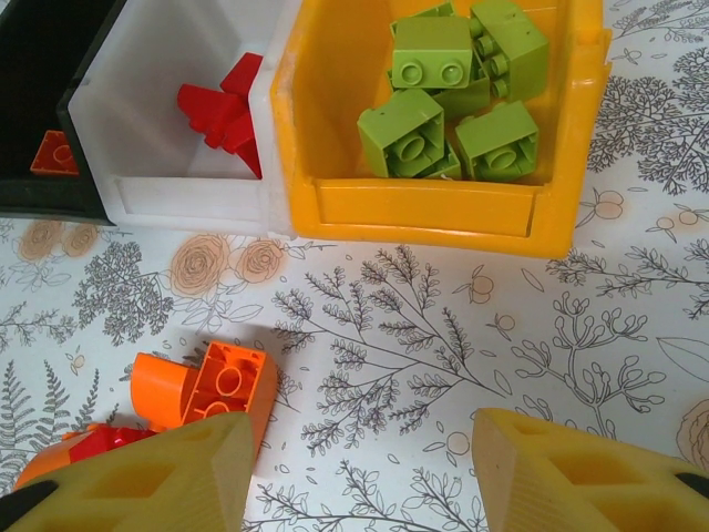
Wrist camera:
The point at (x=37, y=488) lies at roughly 6 centimeters from the camera.
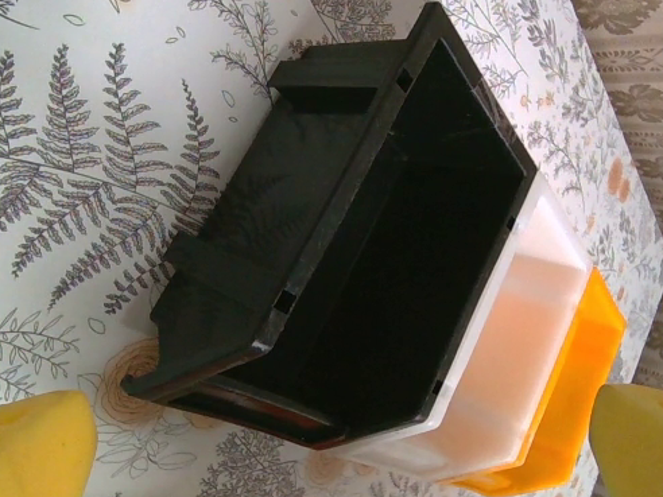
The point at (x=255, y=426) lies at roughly 24 centimeters from the camera.
